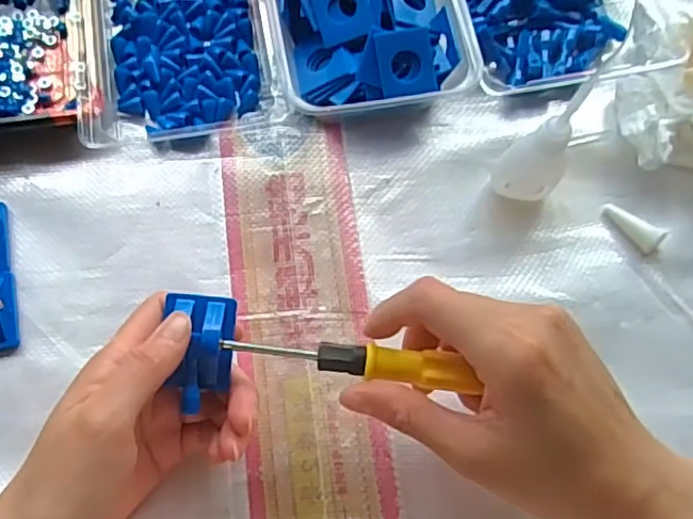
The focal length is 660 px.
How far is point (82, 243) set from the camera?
364mm

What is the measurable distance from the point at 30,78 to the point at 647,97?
0.369m

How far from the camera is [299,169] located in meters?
0.390

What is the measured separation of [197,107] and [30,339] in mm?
169

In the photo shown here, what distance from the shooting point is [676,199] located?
0.401 m

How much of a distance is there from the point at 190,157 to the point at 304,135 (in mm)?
71

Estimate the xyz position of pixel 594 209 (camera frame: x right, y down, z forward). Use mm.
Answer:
(141, -28, 397)

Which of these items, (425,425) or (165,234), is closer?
(425,425)

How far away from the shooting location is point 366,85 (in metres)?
0.386

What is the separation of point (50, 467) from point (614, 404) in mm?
229

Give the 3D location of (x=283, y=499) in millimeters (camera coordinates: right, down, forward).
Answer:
(-33, 120, 319)

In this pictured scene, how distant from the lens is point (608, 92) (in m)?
0.427

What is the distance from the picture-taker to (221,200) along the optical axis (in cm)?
38.2

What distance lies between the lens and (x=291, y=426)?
1.089ft

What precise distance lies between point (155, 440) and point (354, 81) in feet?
0.749

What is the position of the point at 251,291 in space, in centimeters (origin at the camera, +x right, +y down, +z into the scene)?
(-5.5, 1.8, 36.1)

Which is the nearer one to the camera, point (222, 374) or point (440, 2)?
point (222, 374)

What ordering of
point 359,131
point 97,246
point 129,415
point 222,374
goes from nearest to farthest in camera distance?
1. point 129,415
2. point 222,374
3. point 97,246
4. point 359,131

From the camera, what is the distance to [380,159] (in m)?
0.400

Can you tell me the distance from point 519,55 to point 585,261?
13.3 cm

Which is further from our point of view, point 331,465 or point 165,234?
point 165,234

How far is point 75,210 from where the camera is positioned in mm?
371

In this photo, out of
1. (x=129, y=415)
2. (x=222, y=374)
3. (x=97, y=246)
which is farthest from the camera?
(x=97, y=246)
